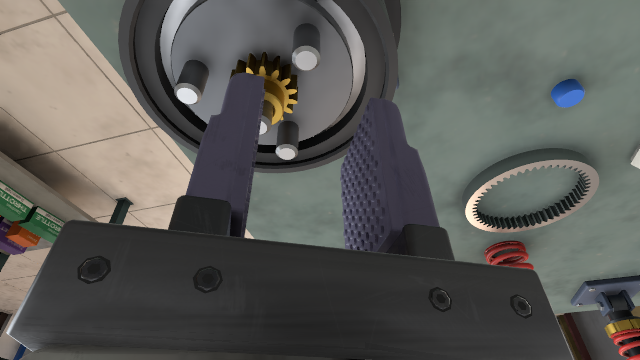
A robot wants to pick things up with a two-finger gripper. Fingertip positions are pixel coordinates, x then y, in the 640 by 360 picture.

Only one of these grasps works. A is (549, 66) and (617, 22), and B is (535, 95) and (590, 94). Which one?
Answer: B

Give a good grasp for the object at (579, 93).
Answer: [[537, 107], [596, 71]]

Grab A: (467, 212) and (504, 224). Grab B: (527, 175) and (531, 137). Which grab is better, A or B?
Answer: B

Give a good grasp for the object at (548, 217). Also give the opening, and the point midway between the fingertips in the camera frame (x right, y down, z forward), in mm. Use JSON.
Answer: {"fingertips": [[565, 177], [606, 163]], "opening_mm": 34, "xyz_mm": [249, -8, 336]}

